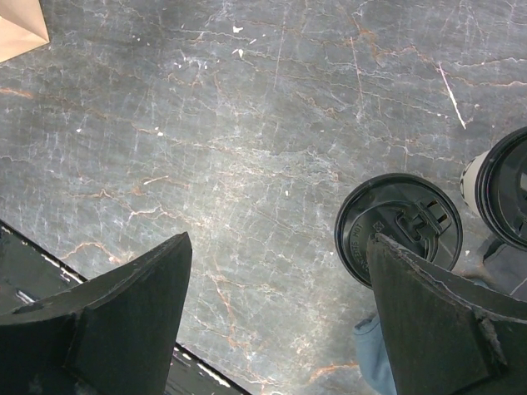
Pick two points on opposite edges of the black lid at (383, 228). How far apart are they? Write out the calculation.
True size ≈ 8.7 cm
Edge pixels: (335, 239), (458, 213)
Size in the image = √((458 - 335)² + (239 - 213)²) = 126 px
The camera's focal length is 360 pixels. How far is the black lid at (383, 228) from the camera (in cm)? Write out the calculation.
Depth = focal length · true size / size in the image = 360 · 8.7 / 126 = 24.9 cm
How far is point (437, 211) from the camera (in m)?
0.24
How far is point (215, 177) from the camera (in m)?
0.40
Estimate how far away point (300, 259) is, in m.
0.39
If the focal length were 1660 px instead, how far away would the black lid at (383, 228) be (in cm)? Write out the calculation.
Depth = focal length · true size / size in the image = 1660 · 8.7 / 126 = 114.6 cm
